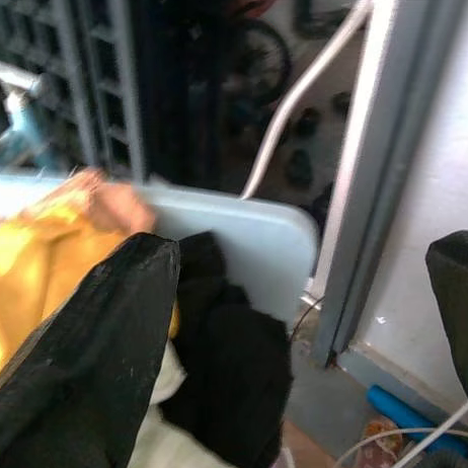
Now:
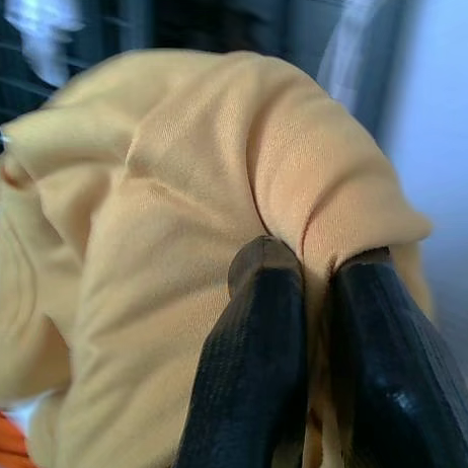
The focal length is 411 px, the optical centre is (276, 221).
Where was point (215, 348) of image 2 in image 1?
on the gripper
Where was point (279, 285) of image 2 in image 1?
on the gripper
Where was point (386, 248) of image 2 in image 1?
on the gripper
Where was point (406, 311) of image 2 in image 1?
on the gripper
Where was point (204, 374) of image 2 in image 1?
on the gripper
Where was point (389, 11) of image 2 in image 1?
out of view
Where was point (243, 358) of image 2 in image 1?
on the gripper
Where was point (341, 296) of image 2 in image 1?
on the gripper
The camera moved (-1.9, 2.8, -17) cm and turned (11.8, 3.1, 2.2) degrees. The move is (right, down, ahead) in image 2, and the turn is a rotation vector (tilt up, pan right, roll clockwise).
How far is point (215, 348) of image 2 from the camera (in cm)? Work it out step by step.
In image 1: it moves with the camera, so can't triangulate
Estimated depth: about 6.5 cm
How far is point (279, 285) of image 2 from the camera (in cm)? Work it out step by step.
In image 1: it moves with the camera, so can't triangulate
Estimated depth: about 7.2 cm
